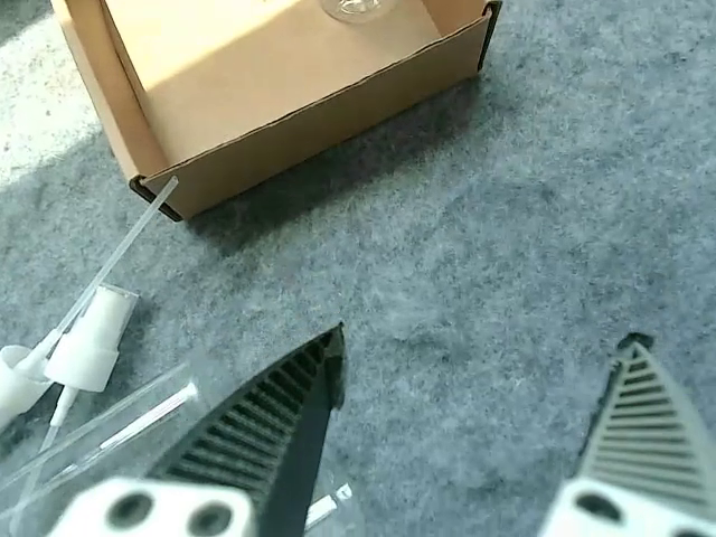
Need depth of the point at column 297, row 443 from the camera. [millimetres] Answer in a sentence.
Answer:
It's about 99 mm away.
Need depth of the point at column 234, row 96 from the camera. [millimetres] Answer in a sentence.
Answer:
It's about 234 mm away.
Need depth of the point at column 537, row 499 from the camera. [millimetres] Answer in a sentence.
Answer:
It's about 181 mm away.
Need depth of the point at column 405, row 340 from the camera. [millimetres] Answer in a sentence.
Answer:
It's about 199 mm away.
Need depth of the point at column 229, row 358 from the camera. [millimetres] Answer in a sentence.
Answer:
It's about 205 mm away.
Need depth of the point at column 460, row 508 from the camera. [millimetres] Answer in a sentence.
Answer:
It's about 182 mm away.
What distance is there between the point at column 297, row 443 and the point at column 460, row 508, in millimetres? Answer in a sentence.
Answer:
The distance is about 110 mm.
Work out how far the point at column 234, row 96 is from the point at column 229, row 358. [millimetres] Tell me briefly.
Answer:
About 120 mm.
